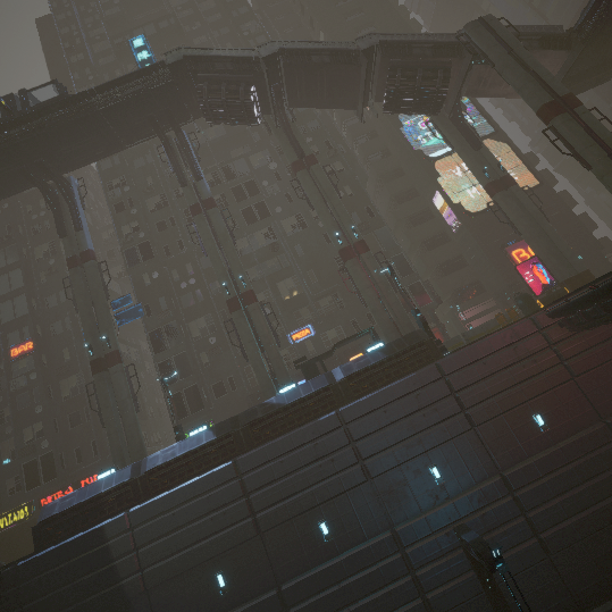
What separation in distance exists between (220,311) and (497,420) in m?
23.7

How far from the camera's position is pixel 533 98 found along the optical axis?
842 inches

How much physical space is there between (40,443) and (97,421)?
14.0 feet

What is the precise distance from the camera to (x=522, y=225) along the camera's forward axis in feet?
88.4

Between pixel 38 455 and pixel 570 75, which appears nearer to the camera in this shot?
pixel 570 75

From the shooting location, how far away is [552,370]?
64.9 ft

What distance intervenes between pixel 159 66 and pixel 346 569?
33.8 metres

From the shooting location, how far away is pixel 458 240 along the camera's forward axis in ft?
118

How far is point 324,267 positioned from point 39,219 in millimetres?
31440

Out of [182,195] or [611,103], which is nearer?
[182,195]

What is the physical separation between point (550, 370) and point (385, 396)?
882 centimetres

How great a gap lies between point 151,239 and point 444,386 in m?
29.5

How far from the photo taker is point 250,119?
92.2ft

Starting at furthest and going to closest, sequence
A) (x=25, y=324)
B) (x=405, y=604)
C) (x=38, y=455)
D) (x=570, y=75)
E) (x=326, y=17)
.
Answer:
(x=326, y=17) → (x=25, y=324) → (x=38, y=455) → (x=570, y=75) → (x=405, y=604)

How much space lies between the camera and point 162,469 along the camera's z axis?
20116mm

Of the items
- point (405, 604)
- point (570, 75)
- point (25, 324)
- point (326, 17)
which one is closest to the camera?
point (405, 604)

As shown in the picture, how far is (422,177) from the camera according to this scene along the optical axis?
36.8m

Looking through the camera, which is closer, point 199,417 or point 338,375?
point 338,375

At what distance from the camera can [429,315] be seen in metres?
31.9

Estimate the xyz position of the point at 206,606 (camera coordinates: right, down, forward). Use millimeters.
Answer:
(-4749, 14178, 17910)

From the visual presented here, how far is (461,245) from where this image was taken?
35911 millimetres

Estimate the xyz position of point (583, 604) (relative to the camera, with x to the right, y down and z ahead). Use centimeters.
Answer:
(1221, 1313, 1712)

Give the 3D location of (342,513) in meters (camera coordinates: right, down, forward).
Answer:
(1.78, 10.24, 18.66)
